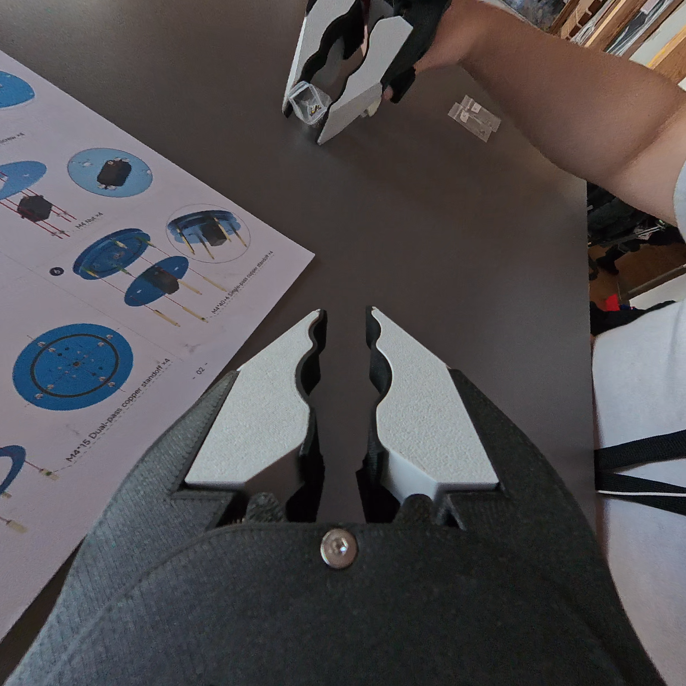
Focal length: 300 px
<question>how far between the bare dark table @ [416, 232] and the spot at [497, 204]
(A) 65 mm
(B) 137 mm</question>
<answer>(B)</answer>
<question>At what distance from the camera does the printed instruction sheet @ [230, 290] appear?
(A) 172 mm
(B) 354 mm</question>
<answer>(A)</answer>
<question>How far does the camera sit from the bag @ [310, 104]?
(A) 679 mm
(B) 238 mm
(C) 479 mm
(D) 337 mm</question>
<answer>(B)</answer>
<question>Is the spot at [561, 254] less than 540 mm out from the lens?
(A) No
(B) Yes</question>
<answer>(B)</answer>
